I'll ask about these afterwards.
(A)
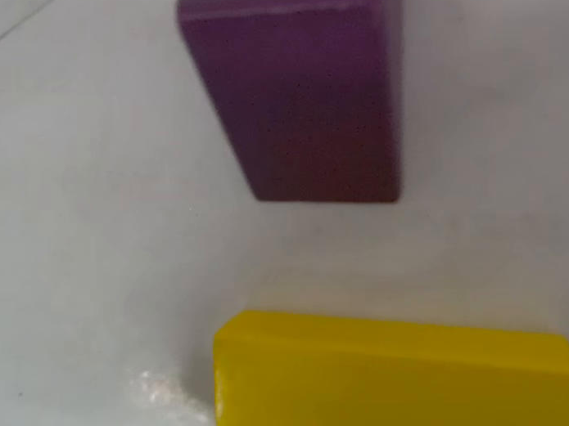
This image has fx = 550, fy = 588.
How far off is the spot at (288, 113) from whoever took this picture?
9 centimetres

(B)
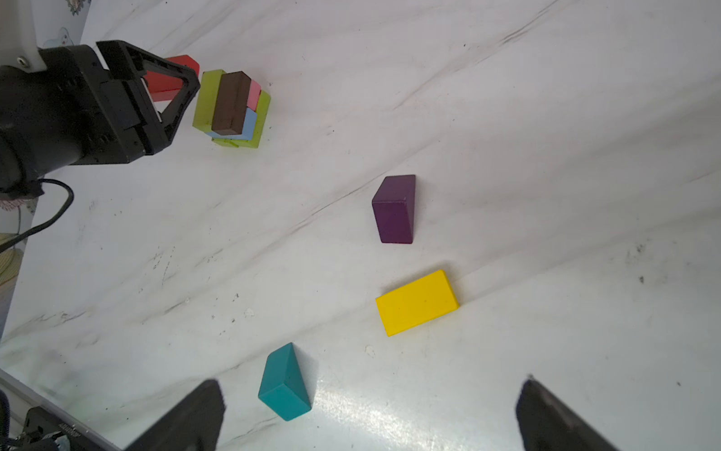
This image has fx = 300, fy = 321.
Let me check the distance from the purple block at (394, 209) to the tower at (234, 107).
20 centimetres

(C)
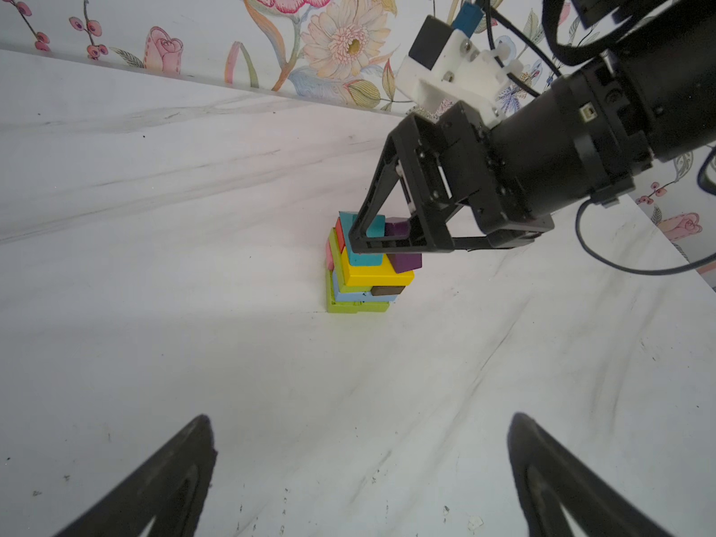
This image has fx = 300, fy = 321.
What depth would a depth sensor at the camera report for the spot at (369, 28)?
47 centimetres

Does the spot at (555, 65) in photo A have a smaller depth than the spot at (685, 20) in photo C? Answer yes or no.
yes

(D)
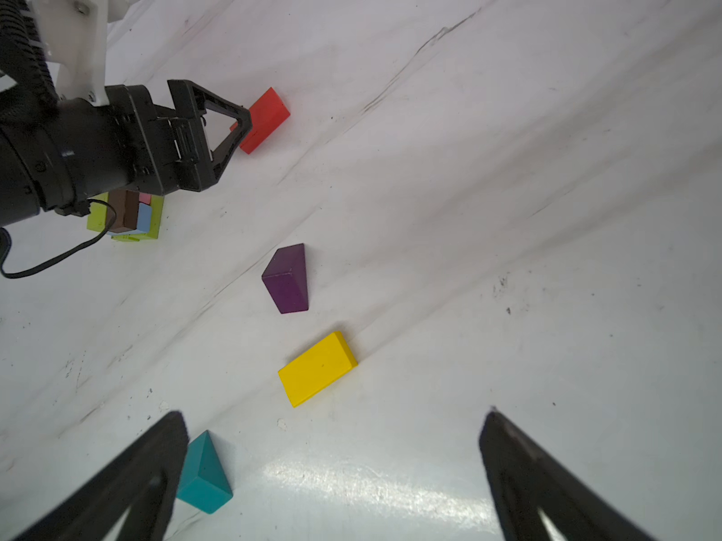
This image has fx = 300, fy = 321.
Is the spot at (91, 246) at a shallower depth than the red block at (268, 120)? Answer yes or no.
no

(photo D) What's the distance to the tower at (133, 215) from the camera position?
30 centimetres

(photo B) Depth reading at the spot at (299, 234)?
31 centimetres

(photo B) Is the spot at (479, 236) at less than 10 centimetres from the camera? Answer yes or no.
no

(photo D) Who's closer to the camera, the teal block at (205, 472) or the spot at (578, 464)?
the spot at (578, 464)

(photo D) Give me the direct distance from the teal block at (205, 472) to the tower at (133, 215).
25 centimetres

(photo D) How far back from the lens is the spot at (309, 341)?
26 centimetres

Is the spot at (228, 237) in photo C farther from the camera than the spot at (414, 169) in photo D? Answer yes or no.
yes

